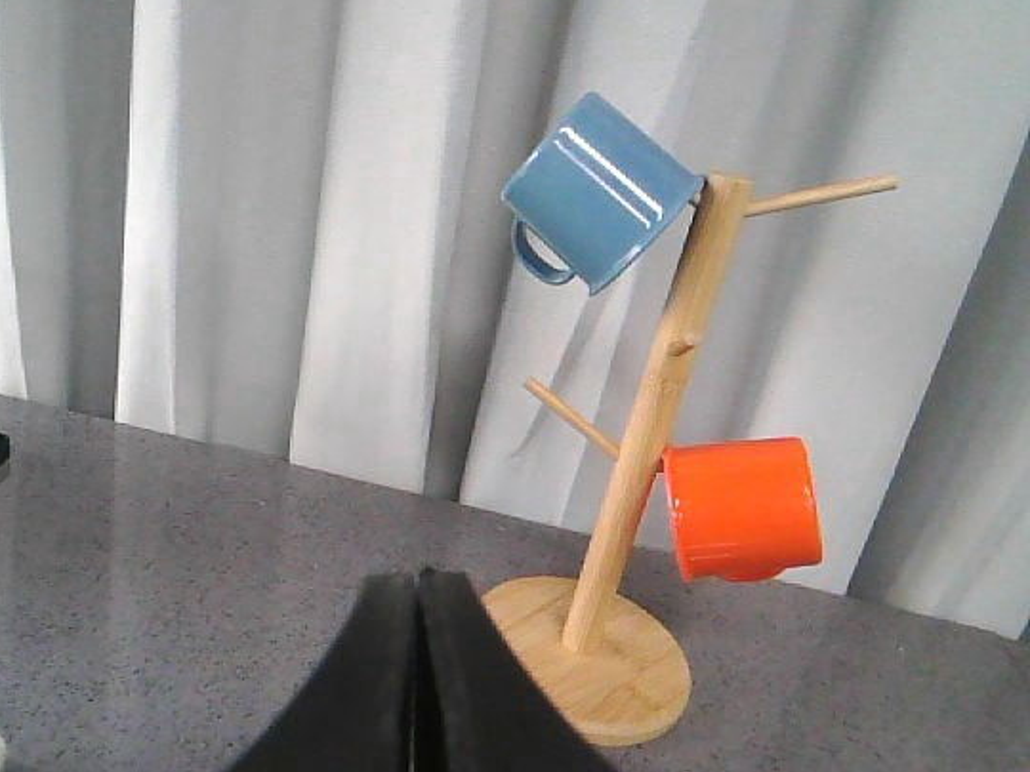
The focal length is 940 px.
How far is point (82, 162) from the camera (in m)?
0.666
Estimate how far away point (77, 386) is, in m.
0.743
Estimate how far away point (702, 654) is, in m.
0.583
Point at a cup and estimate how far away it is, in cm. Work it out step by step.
Location: (744, 511)
Opposite edges: (672, 519), (812, 499)
Size in pixels = sqrt((812 - 672)^2 + (519 - 499)^2) = 141 px
Actual size: about 6.7 cm
Depth = focal length * actual size / size in pixels = 940 * 6.7 / 141 = 44.7 cm
